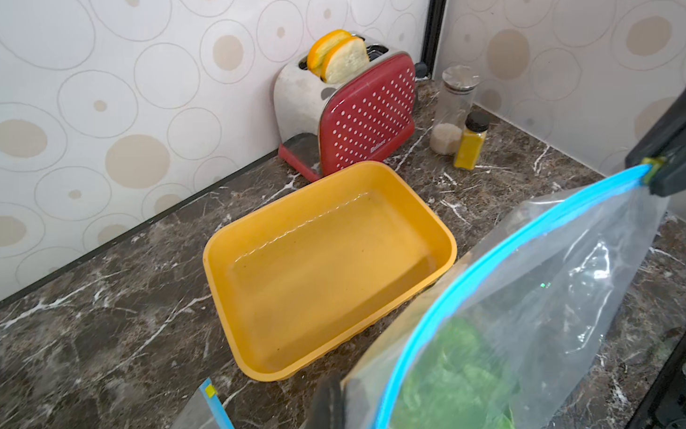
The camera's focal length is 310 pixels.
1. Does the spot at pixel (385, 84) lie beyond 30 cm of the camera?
yep
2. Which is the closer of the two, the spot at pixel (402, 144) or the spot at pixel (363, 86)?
spot at pixel (363, 86)
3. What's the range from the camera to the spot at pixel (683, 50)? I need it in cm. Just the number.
52.1
